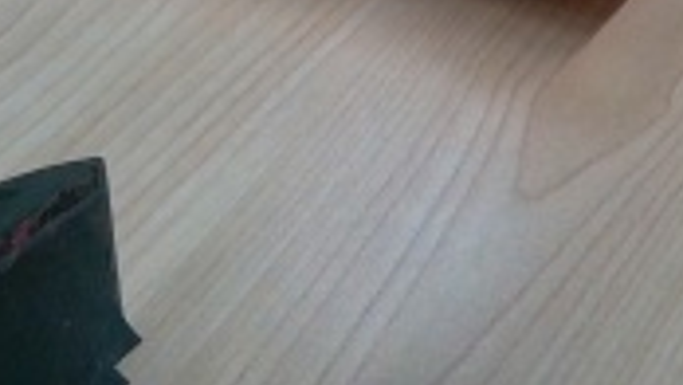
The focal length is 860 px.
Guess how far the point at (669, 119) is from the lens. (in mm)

Roughly 150 millimetres from the viewpoint.

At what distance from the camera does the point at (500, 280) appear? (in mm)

135 millimetres.

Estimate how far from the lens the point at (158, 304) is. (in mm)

Around 142 millimetres.

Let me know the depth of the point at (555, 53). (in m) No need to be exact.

Around 0.16 metres.

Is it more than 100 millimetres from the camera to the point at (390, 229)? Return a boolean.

true

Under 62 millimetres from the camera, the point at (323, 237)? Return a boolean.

false

